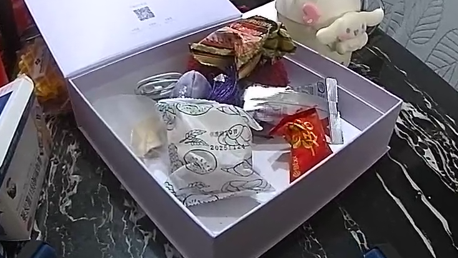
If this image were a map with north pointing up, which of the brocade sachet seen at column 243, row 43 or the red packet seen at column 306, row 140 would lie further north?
the brocade sachet
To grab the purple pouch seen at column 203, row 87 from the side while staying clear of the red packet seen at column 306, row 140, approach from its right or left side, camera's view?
left
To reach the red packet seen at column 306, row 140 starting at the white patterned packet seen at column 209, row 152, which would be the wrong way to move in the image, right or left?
left
